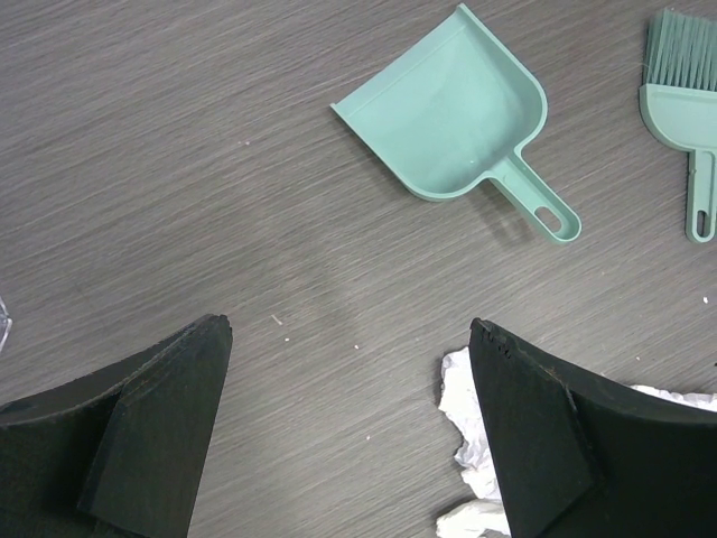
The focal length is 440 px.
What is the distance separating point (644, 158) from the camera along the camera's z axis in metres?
0.380

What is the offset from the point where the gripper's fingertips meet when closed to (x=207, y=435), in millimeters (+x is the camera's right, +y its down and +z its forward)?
(-41, 30, -21)

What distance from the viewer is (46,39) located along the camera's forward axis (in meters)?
0.346

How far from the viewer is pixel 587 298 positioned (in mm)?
370

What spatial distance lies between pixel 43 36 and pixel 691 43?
1.801 feet

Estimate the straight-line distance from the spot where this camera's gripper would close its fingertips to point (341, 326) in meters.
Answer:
0.206

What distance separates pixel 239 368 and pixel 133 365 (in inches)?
10.19

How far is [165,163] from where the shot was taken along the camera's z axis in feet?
1.145

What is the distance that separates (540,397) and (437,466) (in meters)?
0.293

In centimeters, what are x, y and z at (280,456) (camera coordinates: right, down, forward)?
(-6.2, 14.6, 34.5)

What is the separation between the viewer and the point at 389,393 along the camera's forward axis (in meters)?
0.353

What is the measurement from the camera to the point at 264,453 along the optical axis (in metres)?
0.344

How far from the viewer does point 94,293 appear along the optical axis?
0.340 m

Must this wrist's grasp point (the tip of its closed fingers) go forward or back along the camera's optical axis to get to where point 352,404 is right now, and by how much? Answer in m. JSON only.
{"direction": "forward", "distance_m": 0.202}

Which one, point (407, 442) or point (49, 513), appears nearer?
point (49, 513)

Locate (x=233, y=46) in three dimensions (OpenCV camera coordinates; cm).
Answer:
(-10.3, -18.4, 35.7)

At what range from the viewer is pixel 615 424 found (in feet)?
0.218

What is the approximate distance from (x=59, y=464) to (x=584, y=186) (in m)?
0.403

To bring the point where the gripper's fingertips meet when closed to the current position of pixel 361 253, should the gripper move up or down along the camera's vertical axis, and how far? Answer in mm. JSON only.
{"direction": "up", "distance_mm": 32}

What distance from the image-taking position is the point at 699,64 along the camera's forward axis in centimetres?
38.7

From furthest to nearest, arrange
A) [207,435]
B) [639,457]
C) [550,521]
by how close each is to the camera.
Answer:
[207,435] → [550,521] → [639,457]

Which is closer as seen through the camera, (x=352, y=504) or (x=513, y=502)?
(x=513, y=502)

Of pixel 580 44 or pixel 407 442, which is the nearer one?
pixel 407 442

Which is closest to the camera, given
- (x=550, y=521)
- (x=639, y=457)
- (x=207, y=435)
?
(x=639, y=457)

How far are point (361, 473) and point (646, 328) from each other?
27.0 cm

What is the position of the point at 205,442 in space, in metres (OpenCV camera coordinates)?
(-0.044, 0.049, 0.126)

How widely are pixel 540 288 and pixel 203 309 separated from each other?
0.904 feet
